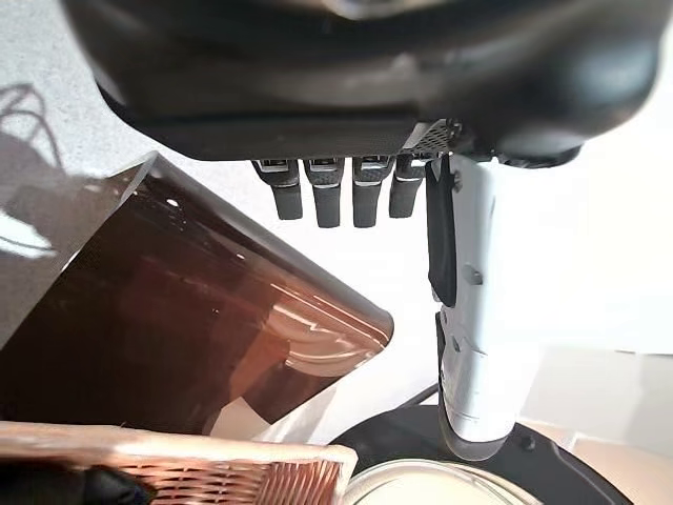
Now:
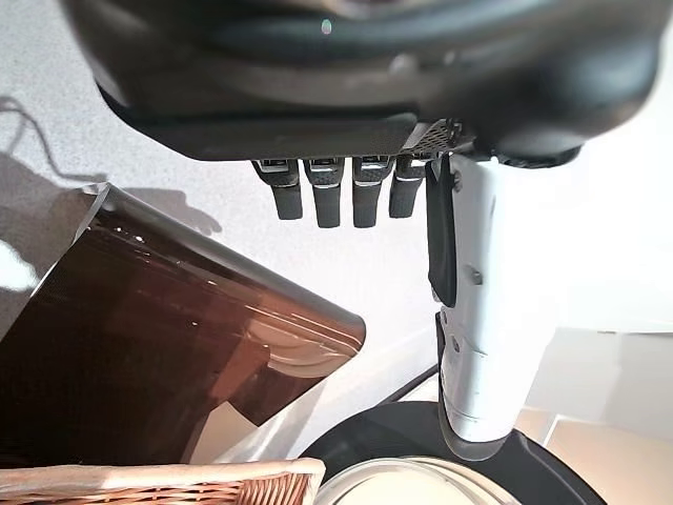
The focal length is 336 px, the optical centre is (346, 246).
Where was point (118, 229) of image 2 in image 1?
[158, 197]
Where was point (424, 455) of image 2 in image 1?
[448, 458]
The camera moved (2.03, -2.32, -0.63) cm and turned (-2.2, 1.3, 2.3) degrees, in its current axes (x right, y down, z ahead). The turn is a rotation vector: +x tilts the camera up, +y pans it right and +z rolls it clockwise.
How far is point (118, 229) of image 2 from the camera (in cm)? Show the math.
Match in image 1: (158, 197)
Lens distortion: small
Without the rotation = (158, 197) rotated by (2.2, -1.3, -2.3) degrees = (145, 191)
Parallax in y = 191 - 229 = -38 px
Pixels from centre = 191 - 246 = -55 px
Depth = (focal length * move down - pixels from centre * move ahead) / parallax = (336 * (-2.32) - (-55) * (-0.63)) / (-38) = (-779.52 - 34.65) / (-38) = -814.17 / (-38) = 21.4 cm
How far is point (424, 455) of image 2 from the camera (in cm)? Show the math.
Match in image 1: (448, 458)
Lens distortion: small
Without the rotation = (448, 458) rotated by (2.2, -1.3, -2.3) degrees = (445, 435)
Parallax in x = 445 - 424 = 21 px
Pixels from centre = 445 - 346 = 99 px
Depth = (focal length * move right - pixels from centre * move ahead) / parallax = (336 * 2.03 - 99 * (-0.63)) / 21 = (682.08 - (-62.37)) / 21 = 744.45 / 21 = 35.5 cm
